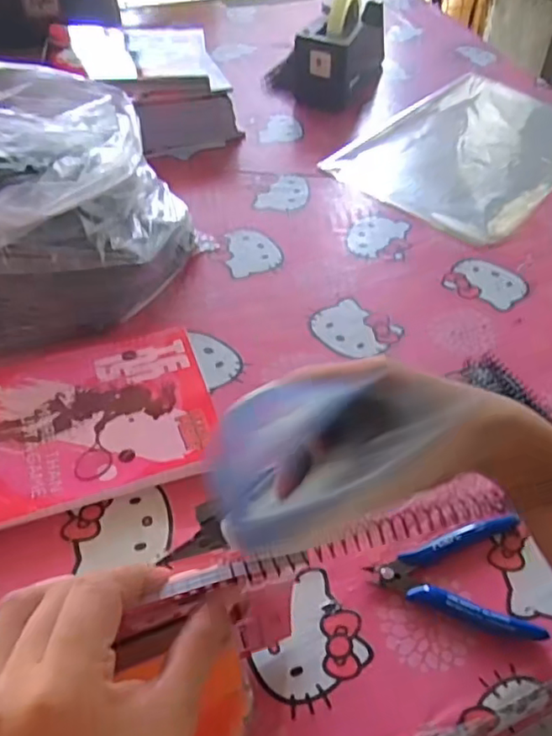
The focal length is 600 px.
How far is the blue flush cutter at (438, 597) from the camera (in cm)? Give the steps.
Edge pixels: (366, 568), (548, 638)
Physical span across the view ≈ 13.4 cm
Span in pixels = sqrt((548 - 366)^2 + (638 - 568)^2) = 195 px
Depth = focal length * physical span / span in pixels = 600 * 13.4 / 195 = 41.2 cm
